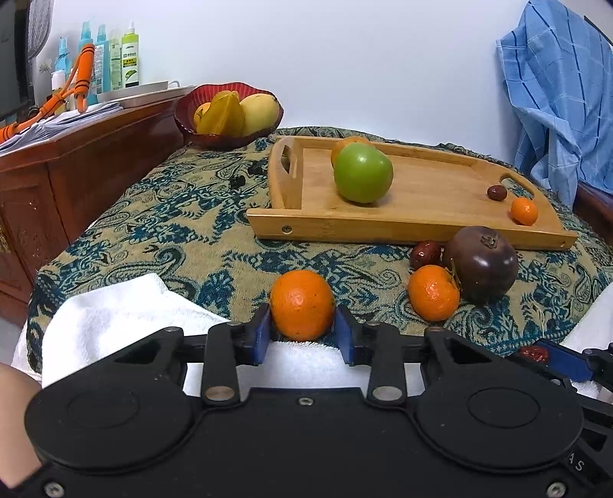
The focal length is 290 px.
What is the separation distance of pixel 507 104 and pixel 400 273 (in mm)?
865

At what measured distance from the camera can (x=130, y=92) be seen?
0.427m

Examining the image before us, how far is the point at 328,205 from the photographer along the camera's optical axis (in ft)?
0.925

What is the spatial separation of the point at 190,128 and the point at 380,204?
0.384 meters

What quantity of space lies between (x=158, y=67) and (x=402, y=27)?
27.43 inches

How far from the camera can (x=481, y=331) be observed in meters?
0.177

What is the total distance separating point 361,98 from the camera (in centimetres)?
70.0

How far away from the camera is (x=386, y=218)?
0.748 ft

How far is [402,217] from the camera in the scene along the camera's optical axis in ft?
0.757

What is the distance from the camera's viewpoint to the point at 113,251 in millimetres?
230

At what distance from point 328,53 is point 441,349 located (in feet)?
2.524

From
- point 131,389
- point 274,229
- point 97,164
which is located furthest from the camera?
point 97,164

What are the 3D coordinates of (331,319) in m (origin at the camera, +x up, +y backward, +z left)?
(-0.041, -0.147, -0.014)

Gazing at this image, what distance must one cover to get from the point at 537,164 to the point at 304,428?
0.945 metres

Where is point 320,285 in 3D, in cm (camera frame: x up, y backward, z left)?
(-2.2, -14.6, -0.8)

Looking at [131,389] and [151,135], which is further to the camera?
[151,135]

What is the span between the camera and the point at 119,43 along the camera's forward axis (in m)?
0.469

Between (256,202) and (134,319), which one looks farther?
(256,202)

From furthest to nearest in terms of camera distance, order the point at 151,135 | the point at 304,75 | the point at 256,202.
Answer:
the point at 304,75, the point at 151,135, the point at 256,202

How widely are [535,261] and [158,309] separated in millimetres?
352

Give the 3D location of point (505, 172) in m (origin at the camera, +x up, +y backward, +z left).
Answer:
(0.113, -0.374, -0.328)

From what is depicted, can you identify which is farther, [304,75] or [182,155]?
[304,75]

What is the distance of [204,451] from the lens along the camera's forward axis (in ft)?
0.136
